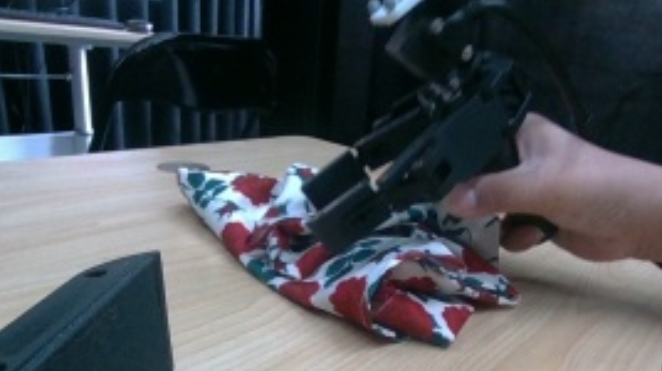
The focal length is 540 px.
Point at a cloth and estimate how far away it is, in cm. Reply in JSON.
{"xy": [364, 265], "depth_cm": 27.4}
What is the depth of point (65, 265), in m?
0.30
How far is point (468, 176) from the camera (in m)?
0.27
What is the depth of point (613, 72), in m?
1.16
